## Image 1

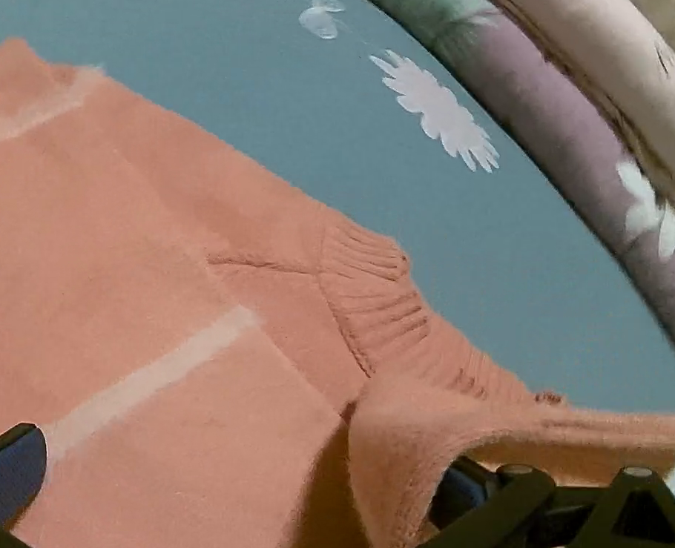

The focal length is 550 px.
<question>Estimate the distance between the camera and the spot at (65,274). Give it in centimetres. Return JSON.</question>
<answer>{"value_cm": 16.0}</answer>
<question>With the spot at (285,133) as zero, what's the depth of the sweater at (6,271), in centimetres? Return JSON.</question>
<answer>{"value_cm": -15.5}</answer>
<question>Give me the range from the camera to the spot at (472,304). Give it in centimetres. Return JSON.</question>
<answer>{"value_cm": 31.9}</answer>
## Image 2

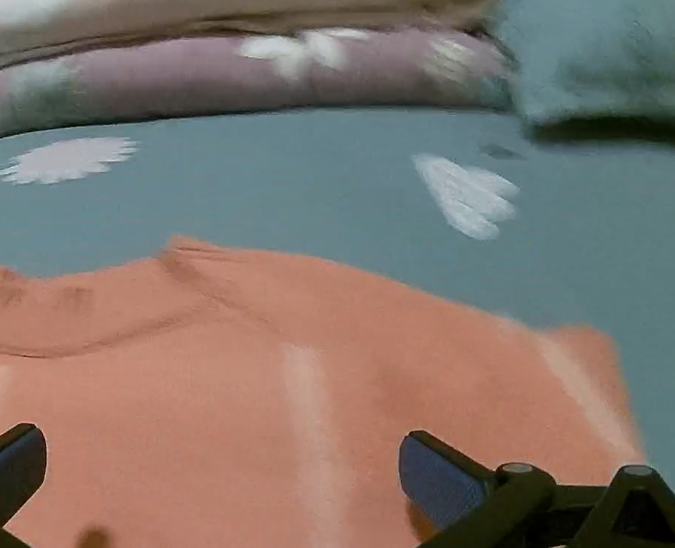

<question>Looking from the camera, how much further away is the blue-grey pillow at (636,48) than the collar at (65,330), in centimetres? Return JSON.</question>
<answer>{"value_cm": 23.3}</answer>
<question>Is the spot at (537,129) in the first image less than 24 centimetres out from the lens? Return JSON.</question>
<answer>{"value": false}</answer>
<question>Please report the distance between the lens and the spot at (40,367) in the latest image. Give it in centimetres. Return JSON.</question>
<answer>{"value_cm": 22.7}</answer>
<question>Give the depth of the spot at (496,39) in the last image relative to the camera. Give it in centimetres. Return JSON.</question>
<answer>{"value_cm": 61.7}</answer>
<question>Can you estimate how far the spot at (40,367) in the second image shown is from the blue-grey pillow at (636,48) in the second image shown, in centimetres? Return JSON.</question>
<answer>{"value_cm": 59.4}</answer>
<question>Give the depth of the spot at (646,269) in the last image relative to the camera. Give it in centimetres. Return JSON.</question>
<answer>{"value_cm": 32.2}</answer>
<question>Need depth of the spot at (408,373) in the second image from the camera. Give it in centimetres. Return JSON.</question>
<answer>{"value_cm": 22.8}</answer>
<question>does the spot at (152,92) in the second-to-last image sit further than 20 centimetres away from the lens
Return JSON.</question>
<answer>{"value": true}</answer>
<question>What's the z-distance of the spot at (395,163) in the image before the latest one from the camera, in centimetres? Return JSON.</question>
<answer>{"value_cm": 36.0}</answer>
